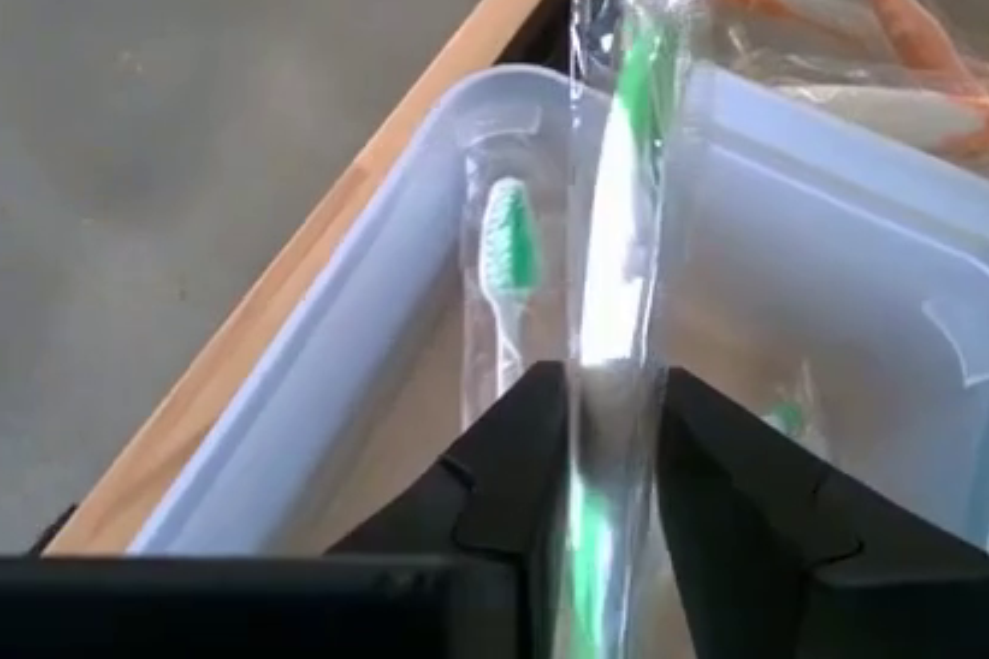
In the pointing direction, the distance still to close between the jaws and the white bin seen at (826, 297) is 68 mm.
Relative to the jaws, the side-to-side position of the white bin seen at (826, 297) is 54 mm to the right.
